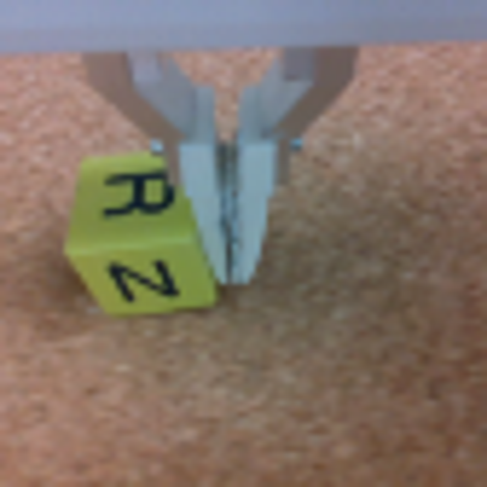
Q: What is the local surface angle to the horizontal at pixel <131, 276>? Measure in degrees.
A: 90
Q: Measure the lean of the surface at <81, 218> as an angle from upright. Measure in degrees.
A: 78
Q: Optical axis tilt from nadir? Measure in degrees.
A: 34
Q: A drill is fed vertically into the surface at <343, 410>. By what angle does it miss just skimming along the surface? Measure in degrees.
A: 90
